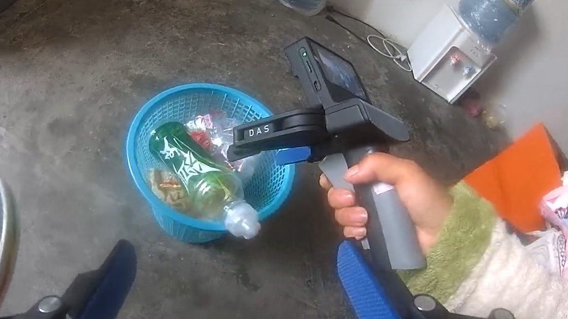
* **the green plastic bottle grasp width:** 6.5 centimetres
* **the green plastic bottle observed depth:** 39.0 centimetres
